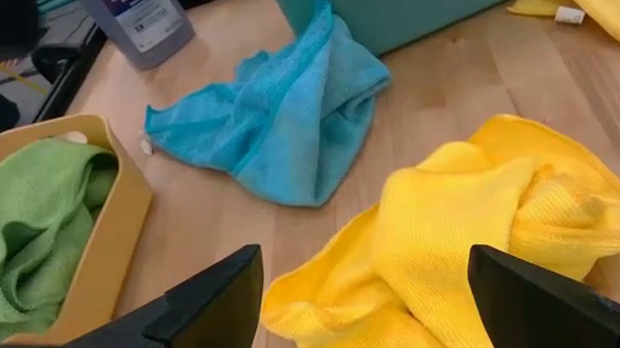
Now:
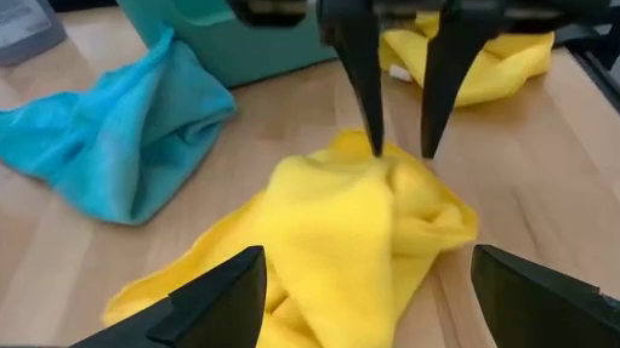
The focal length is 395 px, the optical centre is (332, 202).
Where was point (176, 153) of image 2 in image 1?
[342, 131]
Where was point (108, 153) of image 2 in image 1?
[288, 137]
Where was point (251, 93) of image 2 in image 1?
[397, 61]
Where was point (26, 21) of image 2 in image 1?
[164, 22]
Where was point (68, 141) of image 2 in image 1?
[239, 130]
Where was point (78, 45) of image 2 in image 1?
[206, 39]
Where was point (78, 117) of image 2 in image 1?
[241, 105]
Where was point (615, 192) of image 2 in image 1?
out of view
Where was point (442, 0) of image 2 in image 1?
out of view
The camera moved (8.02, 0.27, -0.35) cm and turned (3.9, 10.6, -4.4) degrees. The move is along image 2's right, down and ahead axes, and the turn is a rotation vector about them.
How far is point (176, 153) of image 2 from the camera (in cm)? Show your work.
Match in image 1: (342, 131)
Lens distortion: small
With the camera's turn undone = (342, 131) rotated by (-3.9, -10.6, 4.4) degrees = (273, 156)
Disparity in x = 273 - 176 = 97 px
Pixels from centre = 273 - 332 = -59 px
Depth = (focal length · move right - pixels from centre · move ahead) / disparity = (395 · 8.02 - (-59) · (-0.35)) / 97 = (3167.9 - 20.65) / 97 = 3147.25 / 97 = 32.4 cm
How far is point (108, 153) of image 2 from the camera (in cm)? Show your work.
Match in image 1: (288, 137)
Lens distortion: small
With the camera's turn undone = (288, 137) rotated by (-3.9, -10.6, 4.4) degrees = (217, 156)
Disparity in x = 217 - 108 = 109 px
Pixels from centre = 217 - 332 = -115 px
Depth = (focal length · move right - pixels from centre · move ahead) / disparity = (395 · 8.02 - (-115) · (-0.35)) / 109 = (3167.9 - 40.25) / 109 = 3127.65 / 109 = 28.7 cm
